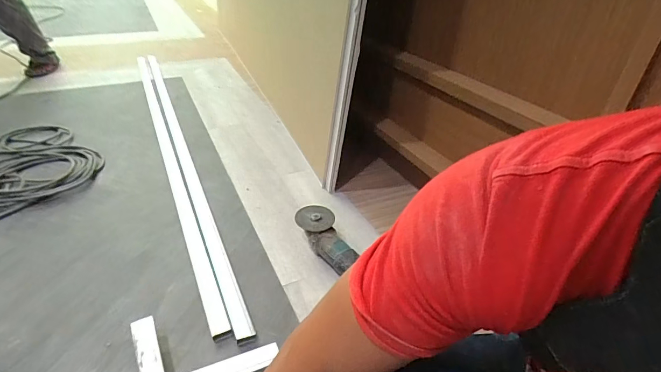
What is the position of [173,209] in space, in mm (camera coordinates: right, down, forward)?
(-478, 72, 1121)

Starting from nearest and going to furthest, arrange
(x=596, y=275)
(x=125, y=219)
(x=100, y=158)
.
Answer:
(x=596, y=275), (x=125, y=219), (x=100, y=158)

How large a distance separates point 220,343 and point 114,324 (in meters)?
0.244

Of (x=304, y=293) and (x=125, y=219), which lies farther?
(x=125, y=219)

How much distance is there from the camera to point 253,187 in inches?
48.48

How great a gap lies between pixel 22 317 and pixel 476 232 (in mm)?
969

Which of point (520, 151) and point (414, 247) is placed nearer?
point (520, 151)

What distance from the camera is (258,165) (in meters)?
1.368

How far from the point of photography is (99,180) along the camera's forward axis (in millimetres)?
1259

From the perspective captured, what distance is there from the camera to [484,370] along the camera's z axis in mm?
325

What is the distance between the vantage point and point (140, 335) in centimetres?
68.7

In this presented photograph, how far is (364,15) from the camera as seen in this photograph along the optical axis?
818mm

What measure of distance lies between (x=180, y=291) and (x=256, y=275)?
17.6 centimetres

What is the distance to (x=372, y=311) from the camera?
294 mm

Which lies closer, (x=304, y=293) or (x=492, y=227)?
(x=492, y=227)

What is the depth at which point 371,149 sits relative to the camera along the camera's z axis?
1367 mm

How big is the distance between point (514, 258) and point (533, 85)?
0.773 m

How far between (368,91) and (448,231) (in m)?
0.913

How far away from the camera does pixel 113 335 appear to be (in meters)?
0.754

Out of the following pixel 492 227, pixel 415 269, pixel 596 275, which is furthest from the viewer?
pixel 415 269

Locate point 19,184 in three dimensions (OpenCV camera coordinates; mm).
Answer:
(-1004, -5, 1180)

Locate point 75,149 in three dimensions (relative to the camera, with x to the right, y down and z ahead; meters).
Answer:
(-0.988, -0.142, 1.423)

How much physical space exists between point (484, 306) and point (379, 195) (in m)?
0.978
